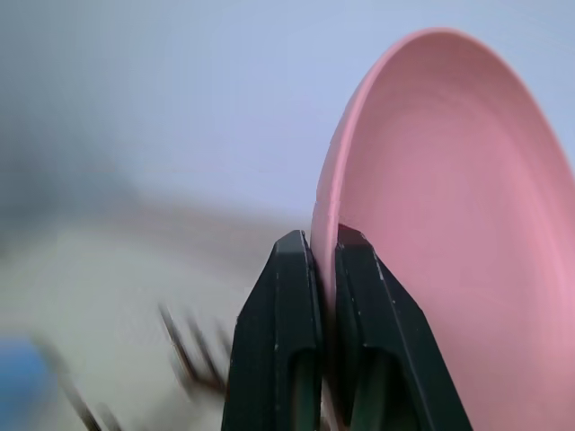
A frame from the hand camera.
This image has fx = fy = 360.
(1) What's the straight distance from the surface at <448, 166> over to the surface at <417, 230>? Tell me briefly.
Solution: Estimated: 4.0 cm.
(2) What depth does the camera see the surface at <528, 232> at? Tell me briefly.
Solution: Maybe 18.7 cm.
(3) Tell me if the surface at <557, 345> is nearer to the camera than 12 cm.
Solution: nope
(4) Which is closer: the surface at <448, 166>, the surface at <86, 101>? Tell me briefly.
Solution: The surface at <448, 166> sits closer.
(5) I need to know which of the surface at <258, 287> and the surface at <491, 122> is farther from the camera. Tell me briefly.
Solution: the surface at <491, 122>
(6) Is the surface at <417, 230> in excess of 25 cm from the lens?
Solution: nope
